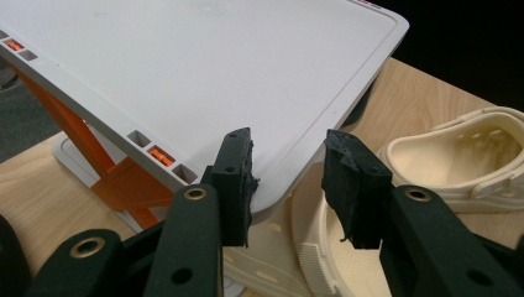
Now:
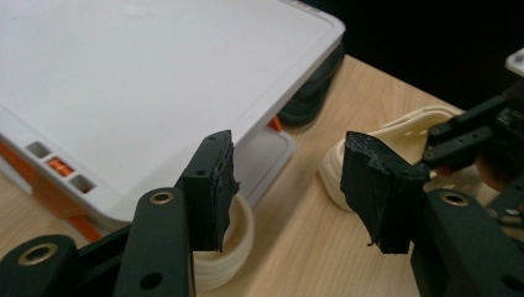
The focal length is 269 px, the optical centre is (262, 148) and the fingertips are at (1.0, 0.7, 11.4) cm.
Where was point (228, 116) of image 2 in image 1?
[304, 114]
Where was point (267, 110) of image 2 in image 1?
[348, 106]
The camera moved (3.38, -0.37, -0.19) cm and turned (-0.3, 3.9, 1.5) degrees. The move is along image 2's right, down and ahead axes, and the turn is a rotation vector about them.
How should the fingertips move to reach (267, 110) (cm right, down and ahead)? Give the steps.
Same point in image 1: (348, 106)
Lens distortion: small
With the camera's turn undone = (348, 106) rotated by (0.3, -3.9, -1.5) degrees = (327, 103)
Disparity in x = 327 - 267 = 60 px
Pixels from centre = 327 - 262 = 65 px
Depth = (focal length * move right - pixels from centre * move ahead) / disparity = (269 * 3.38 - 65 * (-0.19)) / 60 = (909.22 - (-12.35)) / 60 = 921.57 / 60 = 15.4 cm
Right of the camera = (x - centre x) * depth / focal length = (267 - 262) * 15.4 / 269 = 0.3 cm
Down from the camera = (y - centre y) * depth / focal length = (110 - 148) * 15.4 / 269 = -2.2 cm
From the fingertips = (right, down, depth) - fingertips = (0.3, -2.2, 15.4) - (1.0, 0.7, 11.4) = (-0.7, -2.9, 4.0) cm
Between the fingers? no
